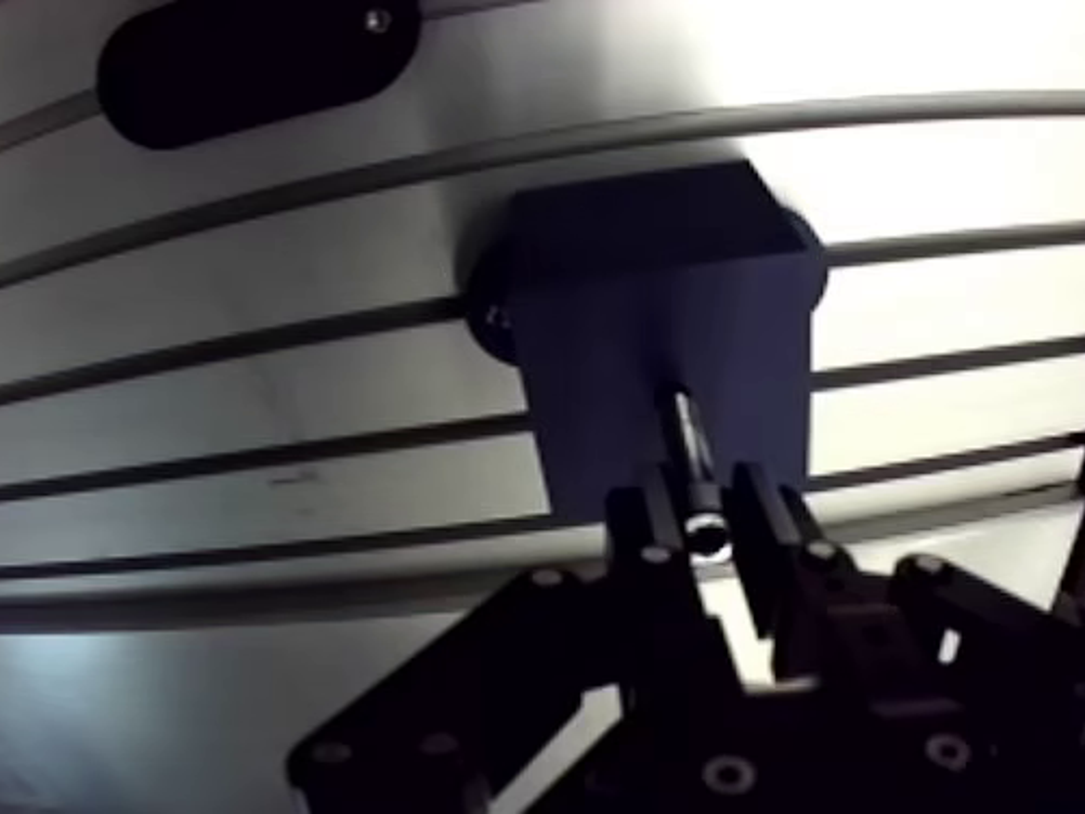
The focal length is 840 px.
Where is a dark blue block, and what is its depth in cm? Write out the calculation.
Pixel: (668, 280)
Opposite edges: (519, 361), (808, 318)
Size in pixels = sqrt((808 - 519)^2 + (361 - 318)^2) = 292 px
True size ≈ 7.3 cm
Distance from the camera = focal length * true size / size in pixels = 840 * 7.3 / 292 = 21.0 cm
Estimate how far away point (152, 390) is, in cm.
29.4
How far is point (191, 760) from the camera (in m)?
0.43
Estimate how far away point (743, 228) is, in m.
0.20
